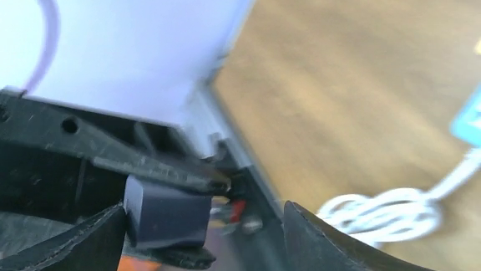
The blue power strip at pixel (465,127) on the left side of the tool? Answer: no
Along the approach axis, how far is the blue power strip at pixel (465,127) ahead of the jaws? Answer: Approx. 121 millimeters.
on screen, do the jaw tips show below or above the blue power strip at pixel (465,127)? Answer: Below.
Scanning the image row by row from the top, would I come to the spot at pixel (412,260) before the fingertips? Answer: No.
